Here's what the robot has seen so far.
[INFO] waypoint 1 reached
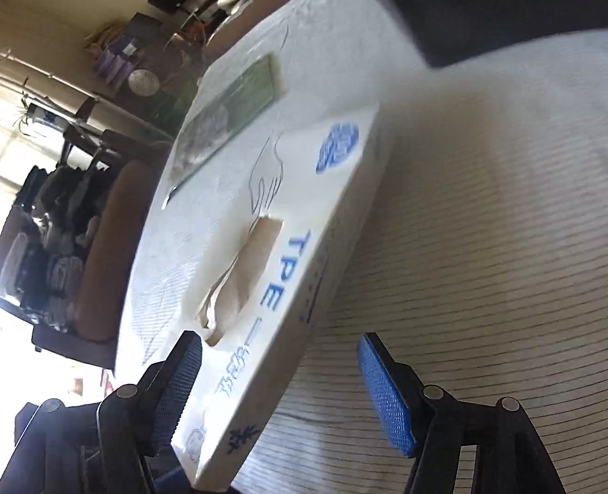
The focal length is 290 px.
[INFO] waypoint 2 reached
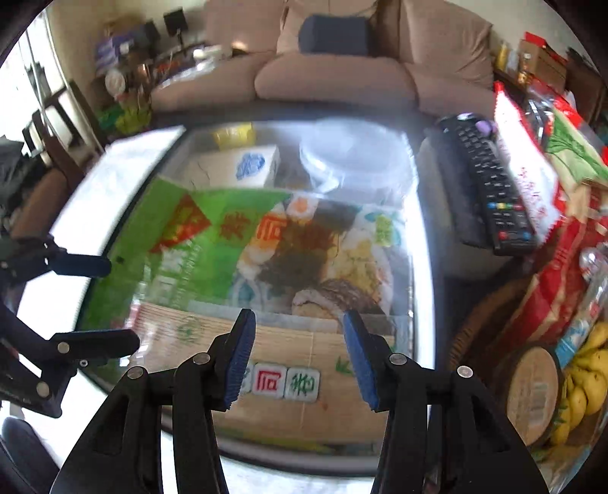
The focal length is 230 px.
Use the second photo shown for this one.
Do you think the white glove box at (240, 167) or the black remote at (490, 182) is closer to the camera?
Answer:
The black remote.
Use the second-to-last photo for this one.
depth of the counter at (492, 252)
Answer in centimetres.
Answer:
13.3cm.
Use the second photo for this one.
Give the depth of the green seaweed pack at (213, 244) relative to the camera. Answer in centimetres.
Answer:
19.9cm.
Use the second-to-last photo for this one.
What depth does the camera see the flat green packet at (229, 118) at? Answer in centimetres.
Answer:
41.9cm.
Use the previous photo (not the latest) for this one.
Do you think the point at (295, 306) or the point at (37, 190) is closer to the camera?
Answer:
The point at (295, 306).
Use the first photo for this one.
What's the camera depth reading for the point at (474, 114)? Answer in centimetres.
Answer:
16.4cm.
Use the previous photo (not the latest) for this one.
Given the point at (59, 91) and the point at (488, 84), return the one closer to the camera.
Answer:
The point at (488, 84).
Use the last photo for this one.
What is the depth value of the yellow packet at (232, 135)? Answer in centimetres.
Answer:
26.8cm.
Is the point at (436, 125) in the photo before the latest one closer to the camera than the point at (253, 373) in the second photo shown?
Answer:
No.
